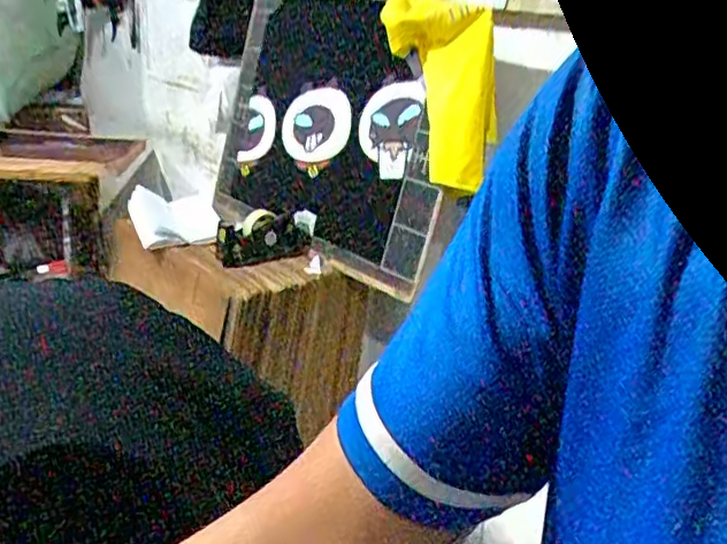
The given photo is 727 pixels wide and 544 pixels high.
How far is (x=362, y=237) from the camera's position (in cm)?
152.4

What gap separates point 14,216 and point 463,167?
5.910 ft

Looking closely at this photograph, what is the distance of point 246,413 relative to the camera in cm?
158.8

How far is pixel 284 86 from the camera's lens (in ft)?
6.018

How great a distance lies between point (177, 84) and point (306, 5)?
771mm

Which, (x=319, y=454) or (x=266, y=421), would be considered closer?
(x=319, y=454)

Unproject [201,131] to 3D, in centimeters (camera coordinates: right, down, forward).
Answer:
(-60.0, -52.1, 256.9)

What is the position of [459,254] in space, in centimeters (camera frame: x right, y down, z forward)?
(4.0, -0.7, 29.4)

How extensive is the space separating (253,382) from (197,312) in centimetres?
21.1

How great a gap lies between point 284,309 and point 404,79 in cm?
54.9

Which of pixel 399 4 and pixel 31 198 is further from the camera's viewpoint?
pixel 31 198

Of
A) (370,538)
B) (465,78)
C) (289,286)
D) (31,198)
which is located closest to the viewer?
(370,538)

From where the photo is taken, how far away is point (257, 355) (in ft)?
5.007

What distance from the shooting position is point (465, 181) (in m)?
1.388

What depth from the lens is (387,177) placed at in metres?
1.490

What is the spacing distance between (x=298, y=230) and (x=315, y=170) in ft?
0.510

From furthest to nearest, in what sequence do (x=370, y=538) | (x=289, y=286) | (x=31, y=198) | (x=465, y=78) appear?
(x=31, y=198), (x=289, y=286), (x=465, y=78), (x=370, y=538)

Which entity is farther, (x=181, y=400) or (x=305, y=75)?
(x=305, y=75)

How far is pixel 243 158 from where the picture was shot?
1822 millimetres

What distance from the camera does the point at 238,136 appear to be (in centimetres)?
189.1

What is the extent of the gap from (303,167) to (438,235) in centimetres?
42.6

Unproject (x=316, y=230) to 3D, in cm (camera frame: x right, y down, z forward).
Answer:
(-11.0, -9.8, 164.1)

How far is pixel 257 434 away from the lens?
1.650 meters
